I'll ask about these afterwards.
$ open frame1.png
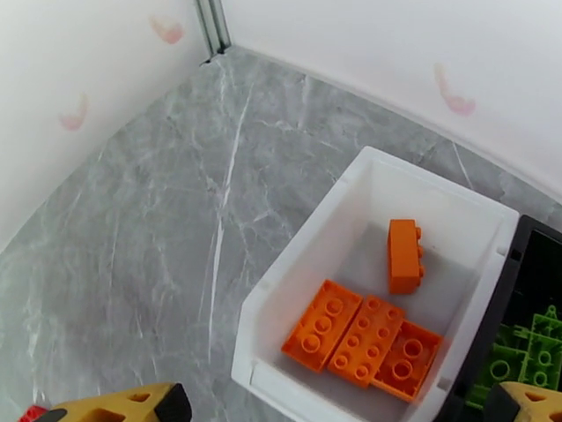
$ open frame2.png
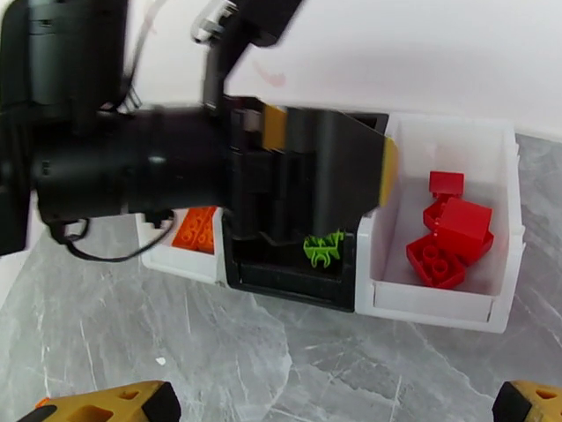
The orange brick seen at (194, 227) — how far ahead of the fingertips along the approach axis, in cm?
The fingertips would draw even with the orange brick seen at (194, 227) after a forward move of 30.0 cm.
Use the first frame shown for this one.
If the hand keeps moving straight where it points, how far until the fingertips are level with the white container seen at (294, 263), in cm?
The along-axis distance from the fingertips to the white container seen at (294, 263) works out to 12.4 cm.
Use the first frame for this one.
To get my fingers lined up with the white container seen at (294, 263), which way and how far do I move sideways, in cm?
For the fingers to line up with the white container seen at (294, 263), the hand should shift 2.4 cm left.
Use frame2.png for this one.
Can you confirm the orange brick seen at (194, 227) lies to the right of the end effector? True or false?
False
